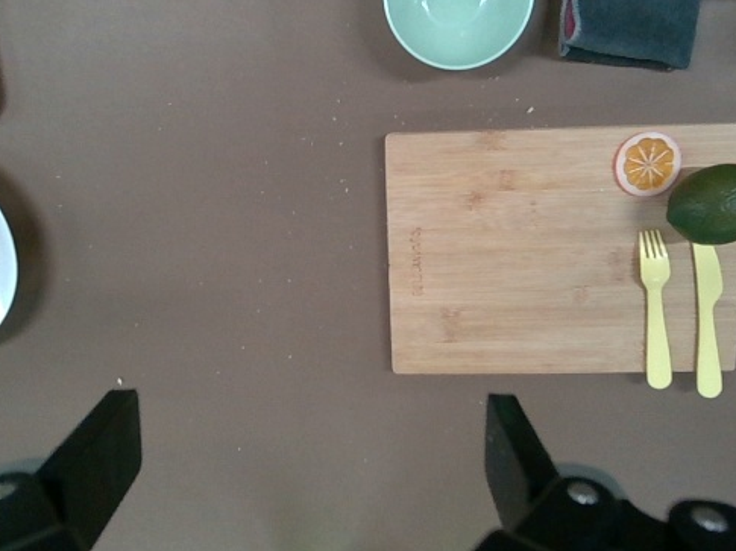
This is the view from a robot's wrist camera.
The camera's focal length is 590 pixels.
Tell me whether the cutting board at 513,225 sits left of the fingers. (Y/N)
N

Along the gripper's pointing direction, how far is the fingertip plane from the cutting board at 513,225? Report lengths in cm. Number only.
37.8

